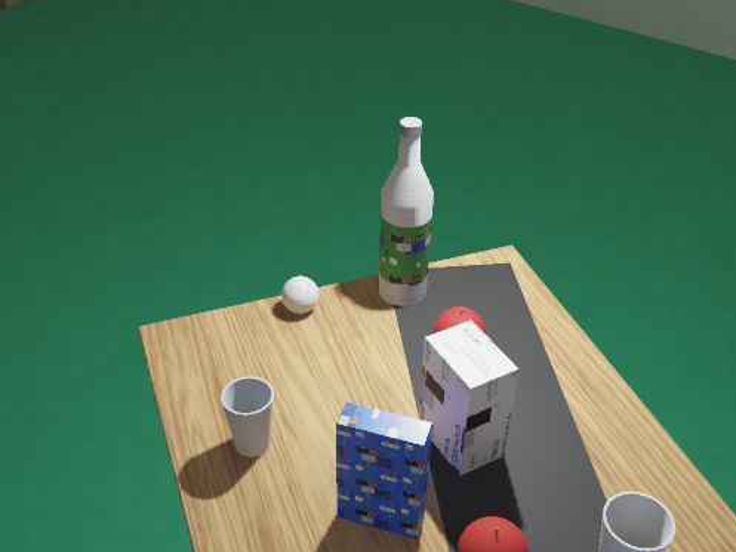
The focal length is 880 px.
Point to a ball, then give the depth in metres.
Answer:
[299,295], 1.314 metres

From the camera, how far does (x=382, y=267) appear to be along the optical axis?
1.345 m

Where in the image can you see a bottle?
(406, 222)

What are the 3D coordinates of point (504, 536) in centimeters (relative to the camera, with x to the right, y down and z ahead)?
(14.8, 28.4, 95.6)

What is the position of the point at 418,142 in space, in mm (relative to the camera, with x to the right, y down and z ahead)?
(70, -185, 1220)

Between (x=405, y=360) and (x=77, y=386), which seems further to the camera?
(x=77, y=386)

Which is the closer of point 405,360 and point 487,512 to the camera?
point 487,512

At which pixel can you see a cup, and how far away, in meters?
(249, 425), 1.083 meters

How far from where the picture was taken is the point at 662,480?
111.0 centimetres

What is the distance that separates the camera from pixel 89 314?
250.0 centimetres

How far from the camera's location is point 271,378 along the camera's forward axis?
124.2cm

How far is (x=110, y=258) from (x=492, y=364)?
1.915m

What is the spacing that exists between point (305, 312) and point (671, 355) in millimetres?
1408

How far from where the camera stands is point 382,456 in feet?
3.162

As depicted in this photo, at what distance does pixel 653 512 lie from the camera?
96.5 cm

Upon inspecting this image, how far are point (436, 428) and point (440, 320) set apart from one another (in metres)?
0.184

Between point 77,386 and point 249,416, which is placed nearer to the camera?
point 249,416

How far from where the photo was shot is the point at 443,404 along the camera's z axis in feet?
3.574

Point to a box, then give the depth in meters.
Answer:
(382, 469), 0.977 meters

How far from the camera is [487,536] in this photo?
0.956 m

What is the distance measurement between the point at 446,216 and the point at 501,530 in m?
2.008
